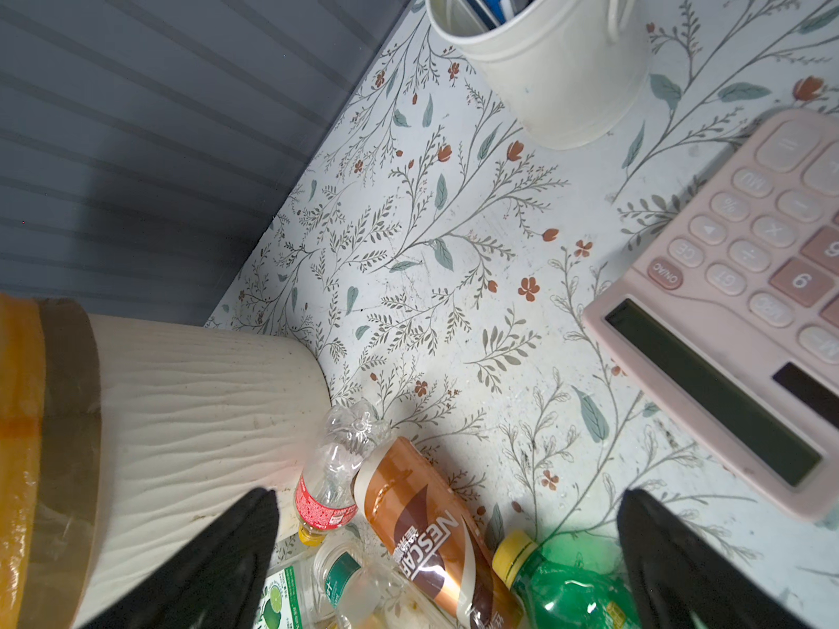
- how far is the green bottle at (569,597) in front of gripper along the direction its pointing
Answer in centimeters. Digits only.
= 4.8
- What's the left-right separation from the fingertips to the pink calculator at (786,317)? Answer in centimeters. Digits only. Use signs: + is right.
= 15.4
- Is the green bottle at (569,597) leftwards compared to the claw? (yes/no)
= No
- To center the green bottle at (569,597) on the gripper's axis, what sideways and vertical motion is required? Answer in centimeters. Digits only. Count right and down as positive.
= [7.1, 14.3]
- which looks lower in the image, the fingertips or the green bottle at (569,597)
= The green bottle at (569,597)
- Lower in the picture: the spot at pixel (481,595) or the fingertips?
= The spot at pixel (481,595)
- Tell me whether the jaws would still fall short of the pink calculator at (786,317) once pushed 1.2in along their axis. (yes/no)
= Yes
